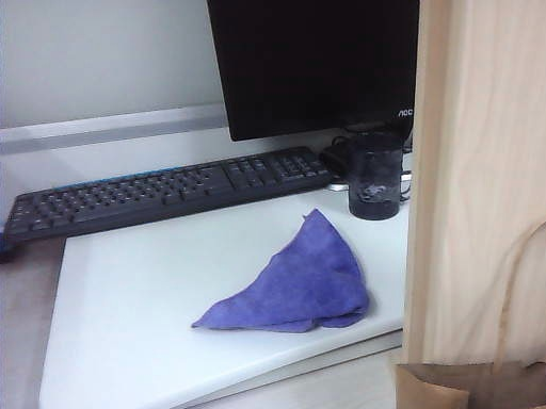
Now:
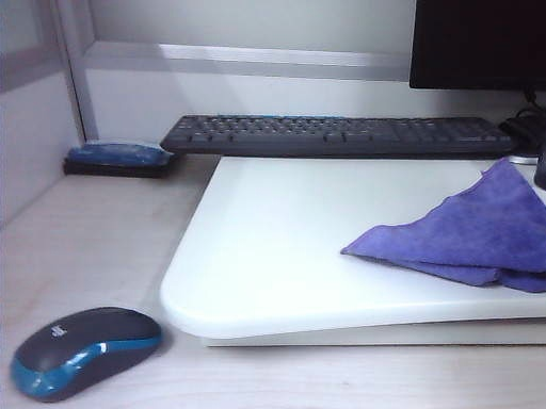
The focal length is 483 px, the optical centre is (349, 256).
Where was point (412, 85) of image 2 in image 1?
[233, 138]
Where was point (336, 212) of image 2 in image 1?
[184, 282]
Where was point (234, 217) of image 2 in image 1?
[91, 310]
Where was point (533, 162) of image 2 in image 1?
[347, 189]
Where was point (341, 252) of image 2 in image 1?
[192, 327]
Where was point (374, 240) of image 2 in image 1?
[216, 316]
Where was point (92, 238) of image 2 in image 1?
out of view
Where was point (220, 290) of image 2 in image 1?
[92, 392]
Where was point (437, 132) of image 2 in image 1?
[266, 173]
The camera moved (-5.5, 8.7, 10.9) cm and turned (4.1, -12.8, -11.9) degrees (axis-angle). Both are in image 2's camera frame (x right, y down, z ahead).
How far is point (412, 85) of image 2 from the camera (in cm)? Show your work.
In image 1: (233, 138)
Lens distortion: small
With the camera's turn undone = (233, 138) rotated by (-4.1, 12.8, 11.9) degrees = (365, 167)
Parallax in y = 167 − 85 = 82 px
Pixels from centre = 167 − 256 = -89 px
Depth = (focal length × move down − pixels from centre × move ahead) / parallax = (483 × 8.7 − (-89) × 10.9) / 82 = (4202.1 − (-970.1)) / 82 = 5172.2 / 82 = 63.1 cm
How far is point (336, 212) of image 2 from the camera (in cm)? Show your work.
In image 1: (184, 282)
Lens distortion: small
With the camera's turn undone = (184, 282) rotated by (-4.1, 12.8, 11.9) degrees = (291, 292)
Parallax in y = 292 − 212 = 80 px
Pixels from centre = 292 − 256 = 36 px
Depth = (focal length × move down − pixels from centre × move ahead) / parallax = (483 × 8.7 − 36 × 10.9) / 80 = (4202.1 − 392.4) / 80 = 3809.7 / 80 = 47.6 cm
